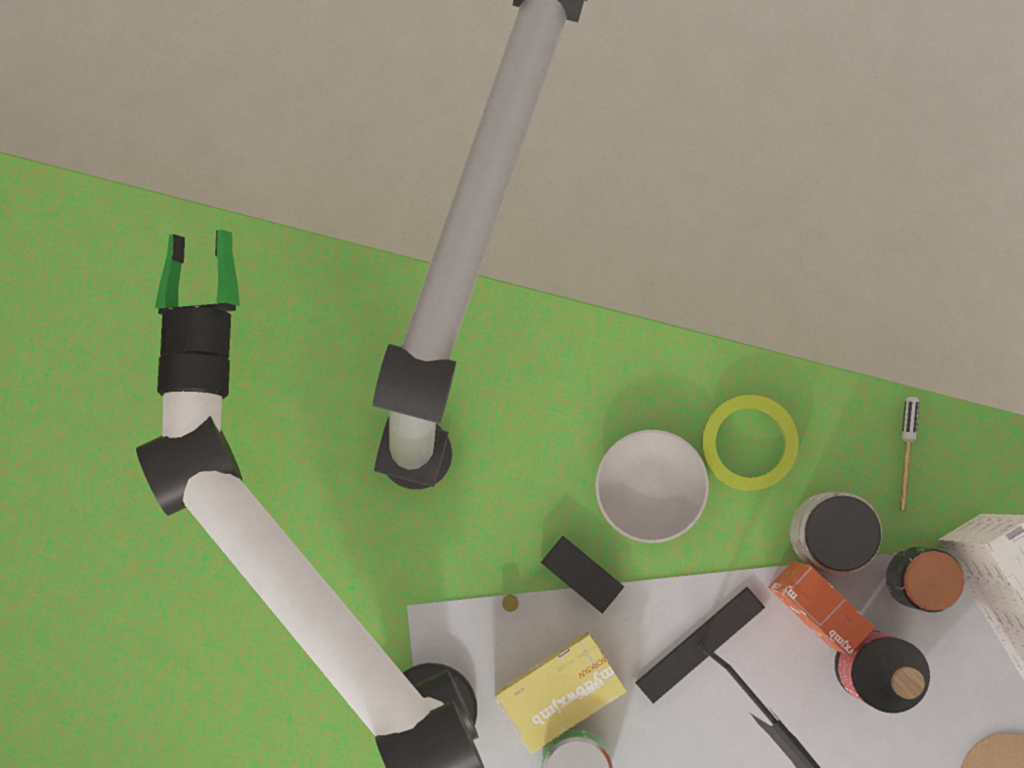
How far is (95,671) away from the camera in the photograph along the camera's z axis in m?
2.966

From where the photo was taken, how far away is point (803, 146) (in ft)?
11.880

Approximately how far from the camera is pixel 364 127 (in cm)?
362.3

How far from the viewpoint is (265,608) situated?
116.85 inches

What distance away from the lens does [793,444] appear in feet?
9.680

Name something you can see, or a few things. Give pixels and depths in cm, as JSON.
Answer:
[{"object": "block", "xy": [582, 574], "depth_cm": 293.9}]

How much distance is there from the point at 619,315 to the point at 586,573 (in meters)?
0.284

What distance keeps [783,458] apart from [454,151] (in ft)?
2.818

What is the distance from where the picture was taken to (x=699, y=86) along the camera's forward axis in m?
3.625

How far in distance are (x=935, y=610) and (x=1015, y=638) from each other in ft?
0.300

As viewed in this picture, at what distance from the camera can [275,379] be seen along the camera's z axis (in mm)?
2979

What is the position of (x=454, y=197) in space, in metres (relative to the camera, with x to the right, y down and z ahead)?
(-0.053, -0.173, 2.539)

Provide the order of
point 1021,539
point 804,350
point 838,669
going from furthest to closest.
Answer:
point 804,350
point 838,669
point 1021,539

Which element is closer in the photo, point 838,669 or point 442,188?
point 838,669

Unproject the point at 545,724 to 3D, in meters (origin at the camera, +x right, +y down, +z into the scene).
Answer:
(0.035, 0.359, 2.884)

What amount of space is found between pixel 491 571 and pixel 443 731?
38.6cm

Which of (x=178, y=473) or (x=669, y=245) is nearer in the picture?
(x=178, y=473)

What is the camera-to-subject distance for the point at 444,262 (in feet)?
8.247
